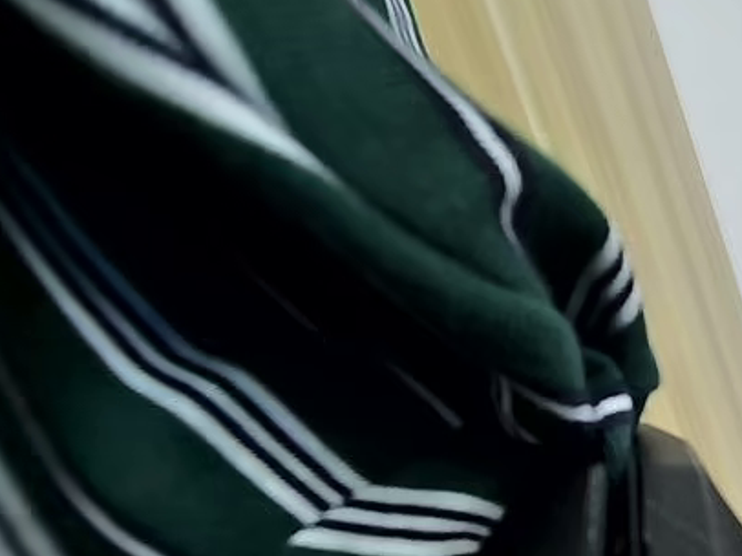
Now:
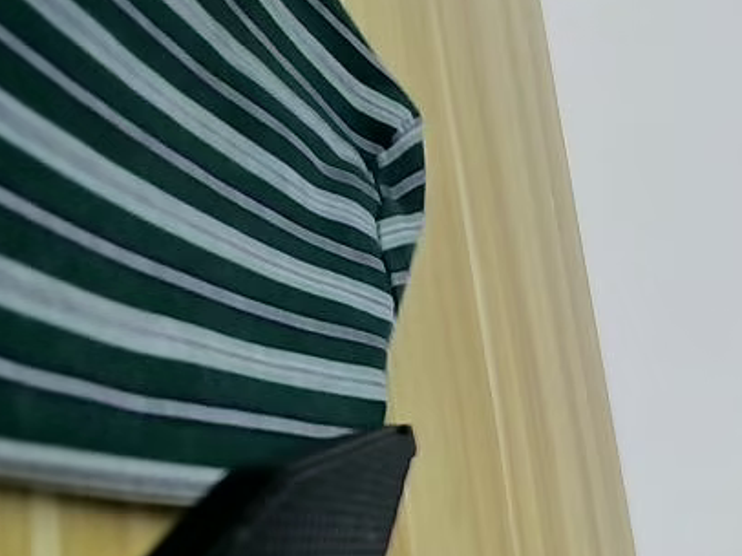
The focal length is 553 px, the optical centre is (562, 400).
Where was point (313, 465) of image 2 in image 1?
on the gripper
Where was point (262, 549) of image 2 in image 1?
on the gripper
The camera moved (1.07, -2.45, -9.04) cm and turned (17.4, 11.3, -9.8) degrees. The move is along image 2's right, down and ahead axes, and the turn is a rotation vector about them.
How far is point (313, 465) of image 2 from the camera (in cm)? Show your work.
In image 1: it moves with the camera, so can't triangulate
Depth by eye ≈ 6.9 cm
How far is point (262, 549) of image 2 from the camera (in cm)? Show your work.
In image 1: it moves with the camera, so can't triangulate
Depth by eye ≈ 6.2 cm
